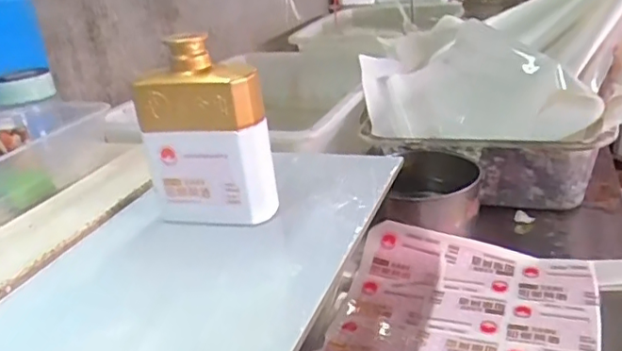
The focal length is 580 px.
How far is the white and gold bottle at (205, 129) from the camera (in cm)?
50.9
